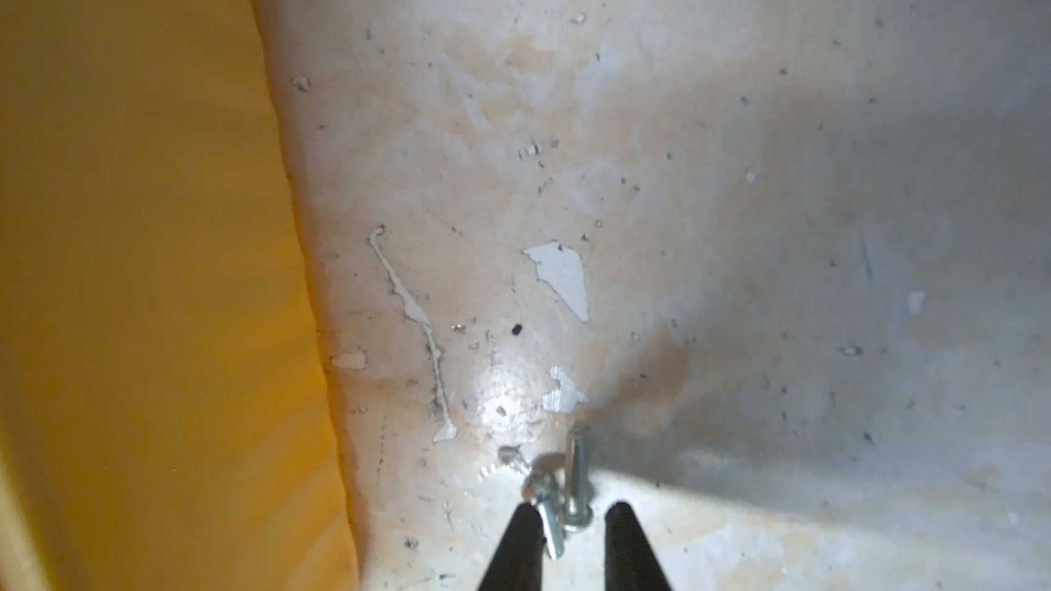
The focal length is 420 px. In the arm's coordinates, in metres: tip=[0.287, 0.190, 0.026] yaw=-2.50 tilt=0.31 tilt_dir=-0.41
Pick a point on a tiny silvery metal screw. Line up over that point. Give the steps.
Tiny silvery metal screw: pixel (540, 489)
Spot straight below the gripper: (575, 489)
Gap right in the picture: about -0.010 m
Gap up in the picture: about -0.001 m
Picture right, in the arm's axes = (cos(yaw), sin(yaw)) = (cos(-2.50), sin(-2.50)) = (-0.801, -0.598)
Picture up, in the arm's axes = (-sin(yaw), cos(yaw)) = (0.598, -0.801)
Move = gap right * picture right + gap up * picture up = -0.010 * (-0.801, -0.598) + (-0.001) * (0.598, -0.801) = (0.007, 0.007) m
New position = tip + move = (0.287, 0.190) + (0.007, 0.007) = (0.294, 0.197) m
Distance to move = sqrt(0.007^2 + 0.007^2) = 0.010 m
Lined up already (within 0.02 m)? 0.010 < 0.02, so yes
